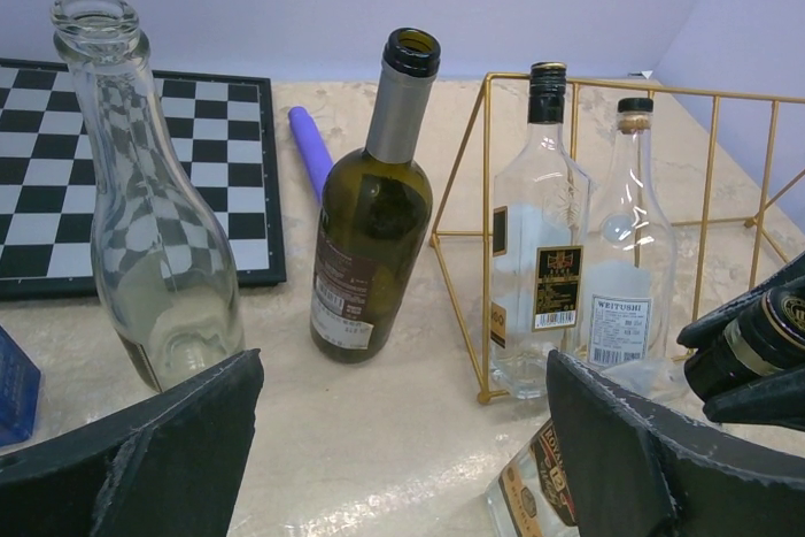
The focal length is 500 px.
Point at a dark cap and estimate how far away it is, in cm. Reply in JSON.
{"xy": [410, 54], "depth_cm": 23.6}
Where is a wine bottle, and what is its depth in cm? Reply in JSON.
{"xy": [542, 186], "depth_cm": 38.8}
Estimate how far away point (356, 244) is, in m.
0.314
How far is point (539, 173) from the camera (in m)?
0.392
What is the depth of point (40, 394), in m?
0.371
